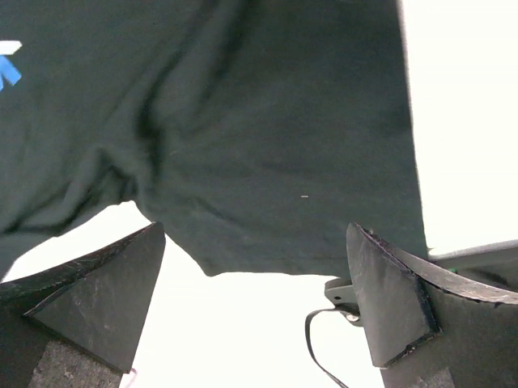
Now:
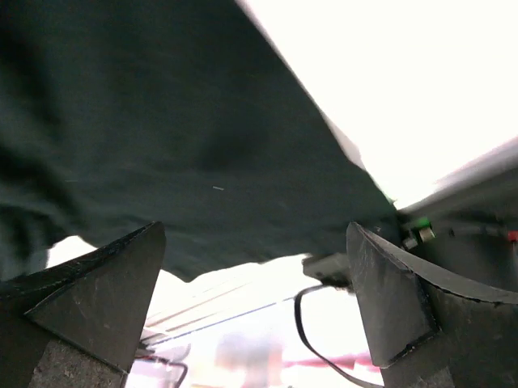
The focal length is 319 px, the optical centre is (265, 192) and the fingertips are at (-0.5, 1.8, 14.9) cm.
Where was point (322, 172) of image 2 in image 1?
[390, 207]
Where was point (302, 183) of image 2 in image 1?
[369, 212]
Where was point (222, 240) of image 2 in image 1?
[269, 244]
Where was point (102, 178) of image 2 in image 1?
[200, 157]
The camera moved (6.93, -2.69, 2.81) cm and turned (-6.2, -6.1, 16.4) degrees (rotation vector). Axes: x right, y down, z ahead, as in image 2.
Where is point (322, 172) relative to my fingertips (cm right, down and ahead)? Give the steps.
Match in image 1: (390, 207)
Lens distortion: small
Without the rotation = (390, 207) rotated by (6.2, 6.1, -16.4) degrees = (426, 130)
Shift in x = 426 − 322 = 104 px
Pixels from centre = 426 − 265 = 161 px
Depth = (focal length × move right − pixels from centre × move ahead) ÷ shift = (319 × 6.93 − 161 × 2.81) ÷ 104 = (2210.67 − 452.41) ÷ 104 = 1758.26 ÷ 104 = 16.9 cm
Right of the camera = (x − centre x) × depth ÷ focal length = (322 − 265) × 16.9 ÷ 319 = 3.0 cm
Down from the camera = (y − centre y) × depth ÷ focal length = (172 − 192) × 16.9 ÷ 319 = -1.1 cm
Offset = (right, down, depth) − fingertips = (3.0, -1.1, 16.9) − (-0.5, 1.8, 14.9) = (3.5, -2.9, 2.0) cm
Is that point where the fingertips would close? no
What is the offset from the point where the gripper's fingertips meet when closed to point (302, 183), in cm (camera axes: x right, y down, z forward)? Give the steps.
Match in image 1: (369, 212)
Lens distortion: small
Without the rotation = (369, 212) rotated by (6.2, 6.1, -16.4) degrees = (405, 141)
Shift in x = 405 − 302 = 103 px
Pixels from centre = 405 − 265 = 140 px
Depth = (focal length × move right − pixels from centre × move ahead) ÷ shift = (319 × 6.93 − 140 × 2.81) ÷ 103 = (2210.67 − 393.4) ÷ 103 = 1817.27 ÷ 103 = 17.6 cm
Right of the camera = (x − centre x) × depth ÷ focal length = (302 − 265) × 17.6 ÷ 319 = 2.0 cm
Down from the camera = (y − centre y) × depth ÷ focal length = (183 − 192) × 17.6 ÷ 319 = -0.5 cm
Offset = (right, down, depth) − fingertips = (2.0, -0.5, 17.6) − (-0.5, 1.8, 14.9) = (2.5, -2.3, 2.7) cm
Is that point where the fingertips would close? no
